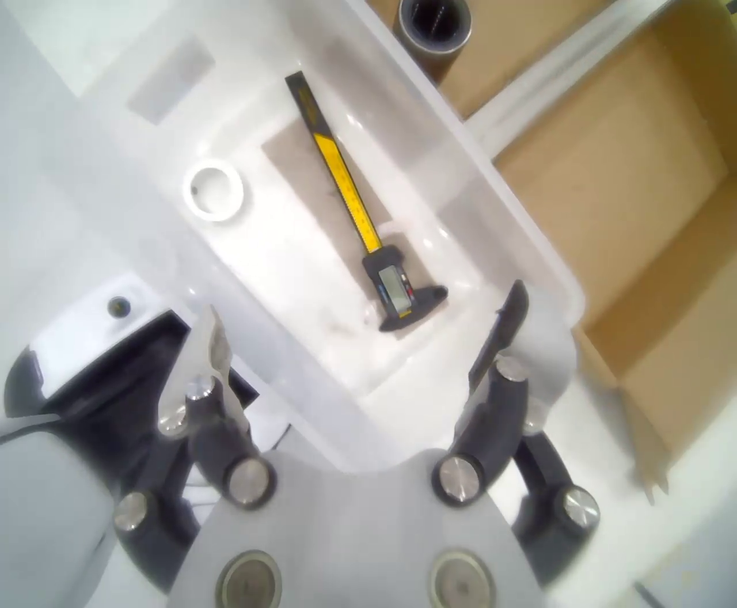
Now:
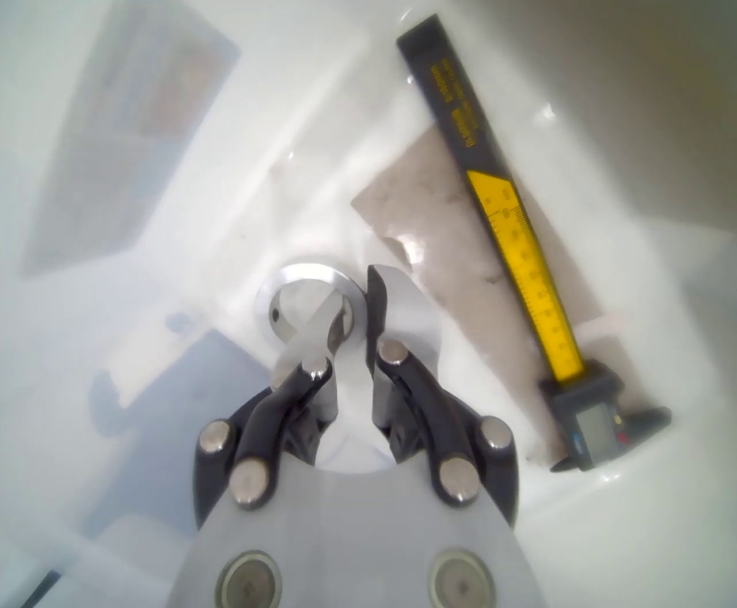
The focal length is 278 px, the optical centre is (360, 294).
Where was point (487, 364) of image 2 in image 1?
[333, 246]
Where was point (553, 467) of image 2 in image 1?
[380, 327]
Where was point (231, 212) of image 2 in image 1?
[198, 145]
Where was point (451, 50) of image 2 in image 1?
[306, 85]
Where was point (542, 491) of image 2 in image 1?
[381, 357]
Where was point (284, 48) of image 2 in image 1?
[237, 76]
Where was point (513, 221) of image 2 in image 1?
[336, 160]
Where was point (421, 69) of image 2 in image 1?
[294, 91]
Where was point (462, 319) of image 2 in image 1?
[317, 216]
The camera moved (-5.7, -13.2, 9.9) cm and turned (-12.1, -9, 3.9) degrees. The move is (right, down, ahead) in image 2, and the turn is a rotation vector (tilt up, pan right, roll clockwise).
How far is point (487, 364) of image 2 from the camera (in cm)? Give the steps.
Match in image 1: (333, 246)
Lens distortion: small
Without the rotation = (333, 246) rotated by (12.1, 9, -3.9) degrees = (371, 183)
Parallax in y = 183 − 364 = -181 px
Pixels from centre = 183 − 294 = -111 px
Depth = (focal length × move down − pixels from centre × move ahead) ÷ parallax = (278 × (-13.2) − (-111) × 9.9) ÷ (-181) = (-3669.6 − (-1098.9)) ÷ (-181) = -2570.7 ÷ (-181) = 14.2 cm
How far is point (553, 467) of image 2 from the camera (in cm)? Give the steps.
Match in image 1: (380, 327)
Lens distortion: too large to triangulate
Depth ≈ 15.9 cm
